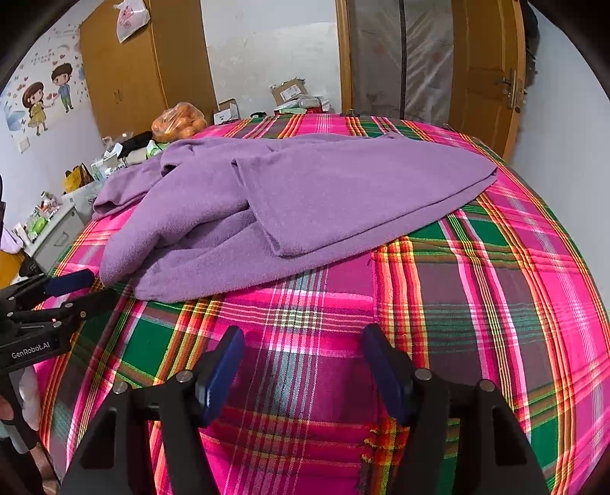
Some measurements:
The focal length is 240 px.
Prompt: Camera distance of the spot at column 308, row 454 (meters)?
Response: 0.084 meters

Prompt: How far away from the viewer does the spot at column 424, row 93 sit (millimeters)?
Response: 1234 millimeters

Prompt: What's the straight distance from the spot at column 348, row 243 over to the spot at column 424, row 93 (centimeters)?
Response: 192.1 centimeters

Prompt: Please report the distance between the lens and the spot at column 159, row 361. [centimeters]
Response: 11.9 centimeters

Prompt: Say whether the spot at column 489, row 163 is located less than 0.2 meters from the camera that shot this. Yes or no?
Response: no

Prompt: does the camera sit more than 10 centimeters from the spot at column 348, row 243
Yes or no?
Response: yes

